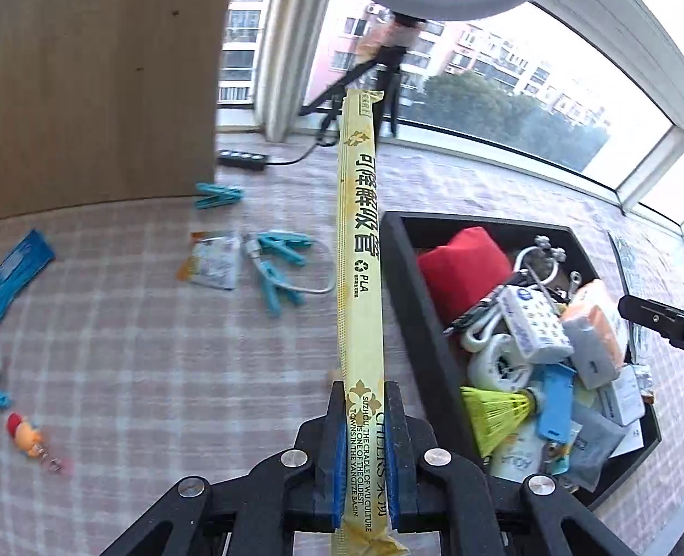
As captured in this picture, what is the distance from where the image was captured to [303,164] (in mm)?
420

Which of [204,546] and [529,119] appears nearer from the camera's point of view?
[204,546]

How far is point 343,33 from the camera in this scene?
1.206ft

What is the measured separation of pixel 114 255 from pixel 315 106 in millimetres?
319

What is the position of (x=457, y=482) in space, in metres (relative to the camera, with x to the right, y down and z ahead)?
(0.026, 0.046, 0.063)

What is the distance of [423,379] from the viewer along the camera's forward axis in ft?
0.908

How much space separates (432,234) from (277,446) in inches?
10.53

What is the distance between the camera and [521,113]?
49.8 cm

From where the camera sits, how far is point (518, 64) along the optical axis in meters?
0.414

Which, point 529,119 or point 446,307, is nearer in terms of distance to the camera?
point 446,307

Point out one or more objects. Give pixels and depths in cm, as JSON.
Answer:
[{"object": "tray", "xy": [405, 283], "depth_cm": 30.2}]

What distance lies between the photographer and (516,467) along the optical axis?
218mm

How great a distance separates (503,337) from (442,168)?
317 mm

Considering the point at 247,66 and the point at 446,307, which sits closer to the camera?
the point at 446,307

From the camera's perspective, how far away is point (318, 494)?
0.218ft

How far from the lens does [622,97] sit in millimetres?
440

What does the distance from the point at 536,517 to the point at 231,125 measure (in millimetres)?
495

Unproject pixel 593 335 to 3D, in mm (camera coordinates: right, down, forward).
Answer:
(242, 51, 256)
